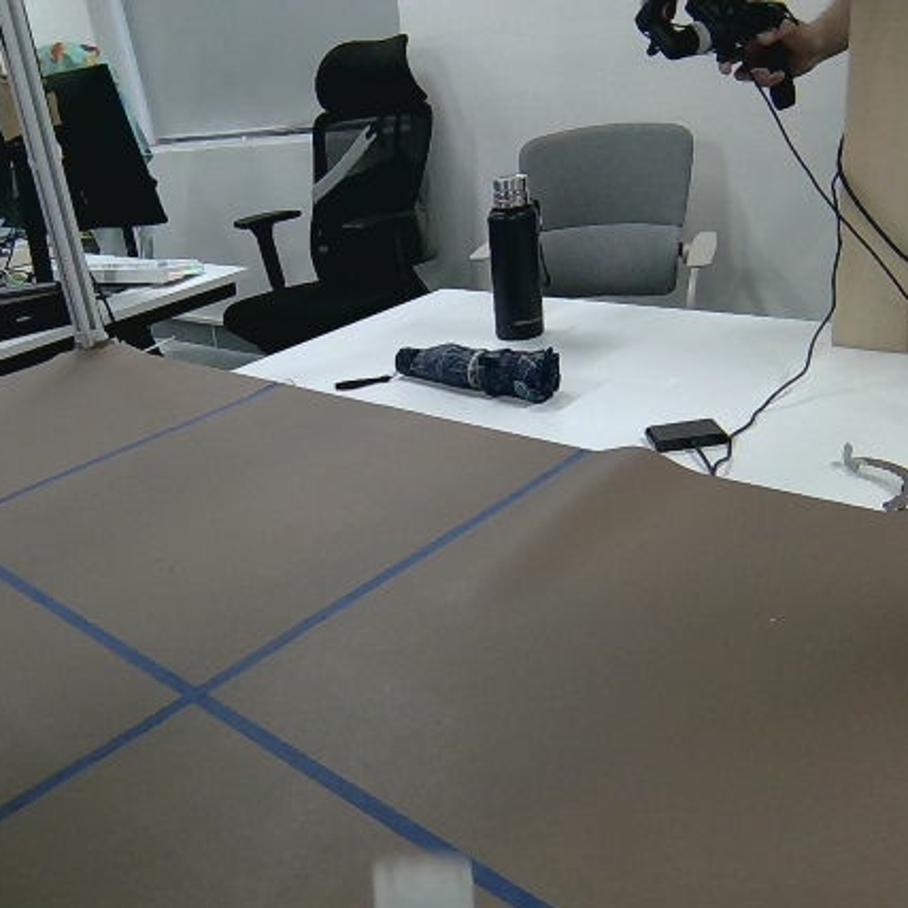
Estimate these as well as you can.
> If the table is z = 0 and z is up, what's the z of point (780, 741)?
Roughly 0.0 cm
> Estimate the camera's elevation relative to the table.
Roughly 33.2 cm
